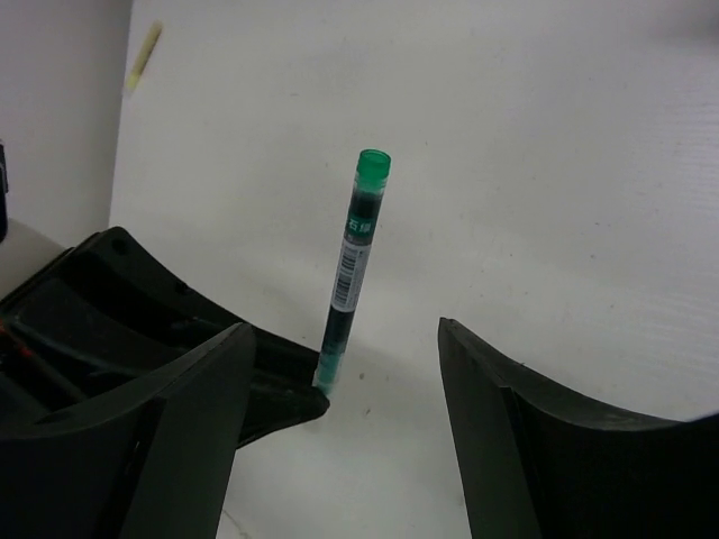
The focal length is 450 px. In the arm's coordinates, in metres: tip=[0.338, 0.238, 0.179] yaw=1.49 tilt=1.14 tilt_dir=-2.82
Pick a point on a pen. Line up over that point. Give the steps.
Pen: pixel (357, 253)
Going straight down, the gripper lands at: (519, 325)
Offset right in the image ≈ 0.010 m, ignoring height (the point only appears left of the landing spot because of the viewpoint)
Offset up in the image ≈ 0.024 m
Image right, in the arm's axes = (cos(yaw), sin(yaw)) = (cos(1.49), sin(1.49)) = (0.081, 0.997)
Image up, in the arm's axes = (-sin(yaw), cos(yaw)) = (-0.997, 0.081)
Move = offset right × image right + offset up × image up = 0.010 × (0.081, 0.997) + 0.024 × (-0.997, 0.081) = (-0.023, 0.012) m
Goal = tip + move = (0.338, 0.238) + (-0.023, 0.012) = (0.315, 0.250) m
Length of the move = √((-0.023)² + 0.012²) = 0.026 m
Lined up before the move (within 0.02 m)? 0.026 ≥ 0.02, so no
